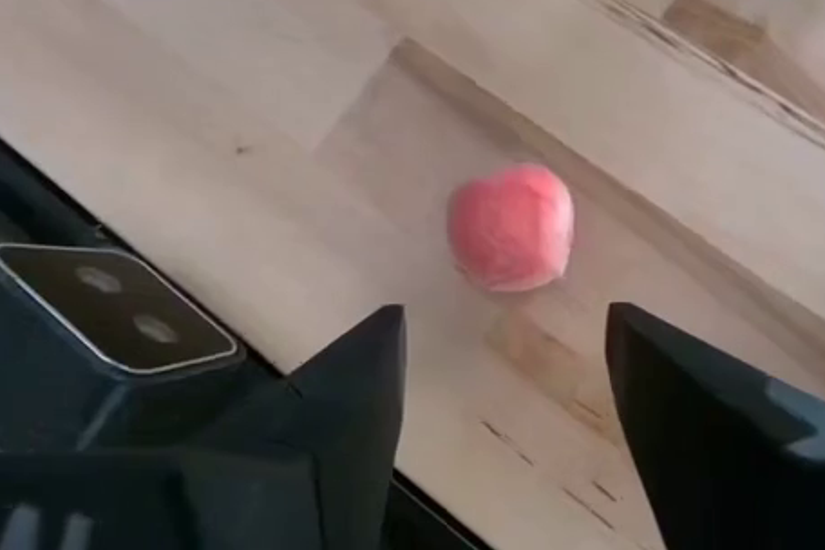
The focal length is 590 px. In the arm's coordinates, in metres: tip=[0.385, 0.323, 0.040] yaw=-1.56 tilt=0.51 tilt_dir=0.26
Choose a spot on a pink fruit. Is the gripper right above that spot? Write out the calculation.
Pink fruit: at (509, 227)
Where the gripper would land: (522, 321)
Gap right in the image ≈ -0.002 m
Gap up in the image ≈ 0.022 m
Image right, in the arm's axes = (cos(yaw), sin(yaw)) = (cos(-1.56), sin(-1.56)) = (0.011, -1.000)
Image up, in the arm's axes = (-sin(yaw), cos(yaw)) = (1.000, 0.011)
Move = gap right × image right + gap up × image up = -0.002 × (0.011, -1.000) + 0.022 × (1.000, 0.011) = (0.022, 0.002) m
New position = tip + move = (0.385, 0.323) + (0.022, 0.002) = (0.407, 0.325) m
Length of the move = √(0.022² + 0.002²) = 0.022 m
Lined up (within 0.02 m)? 0.022 ≥ 0.02, so no
